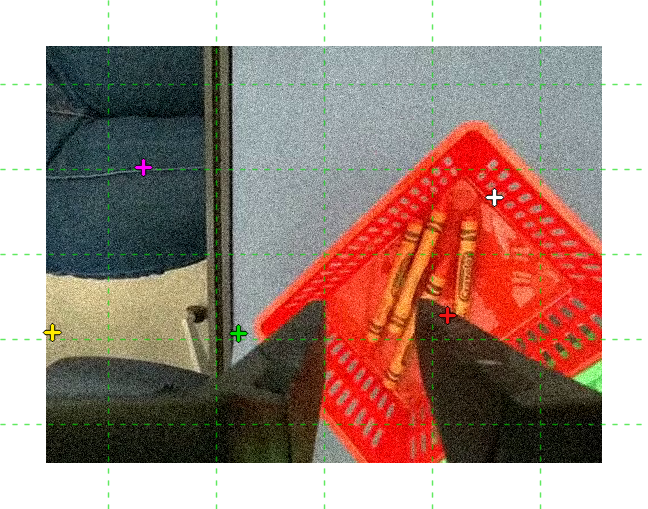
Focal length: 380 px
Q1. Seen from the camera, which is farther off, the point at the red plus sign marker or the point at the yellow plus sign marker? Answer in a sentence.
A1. I think the point at the yellow plus sign marker.

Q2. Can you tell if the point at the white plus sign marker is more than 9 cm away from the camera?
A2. Yes

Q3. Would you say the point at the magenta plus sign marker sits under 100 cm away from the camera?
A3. Yes

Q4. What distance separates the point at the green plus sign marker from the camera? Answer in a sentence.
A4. The depth is 28.0 cm.

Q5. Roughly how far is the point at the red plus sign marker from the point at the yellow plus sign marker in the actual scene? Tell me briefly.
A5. Somewhere around 182.2 cm.

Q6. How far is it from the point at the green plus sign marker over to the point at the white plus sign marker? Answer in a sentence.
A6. My estimate is 19.6 cm.

